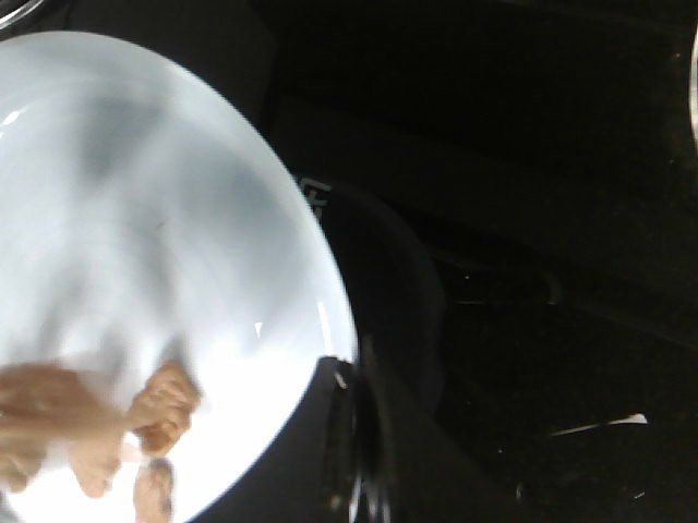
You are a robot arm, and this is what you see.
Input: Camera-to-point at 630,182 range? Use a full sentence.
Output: The range from the camera to the point at 630,182 is 182 mm.
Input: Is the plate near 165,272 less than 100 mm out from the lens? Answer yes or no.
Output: no
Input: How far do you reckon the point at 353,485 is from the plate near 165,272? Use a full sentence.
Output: In the real scene, the point at 353,485 and the plate near 165,272 are separated by 97 mm, point to point.
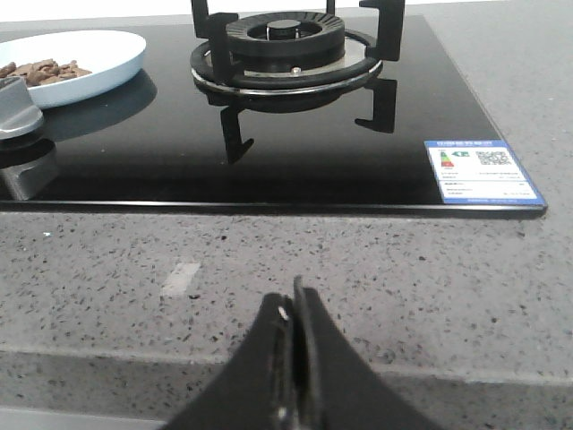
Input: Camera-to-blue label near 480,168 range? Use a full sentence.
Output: The range from the camera to the blue label near 480,168 is 239 mm.
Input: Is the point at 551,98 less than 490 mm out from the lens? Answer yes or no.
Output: yes
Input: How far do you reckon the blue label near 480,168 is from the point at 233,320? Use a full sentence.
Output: In the real scene, the blue label near 480,168 and the point at 233,320 are separated by 156 mm, point to point.
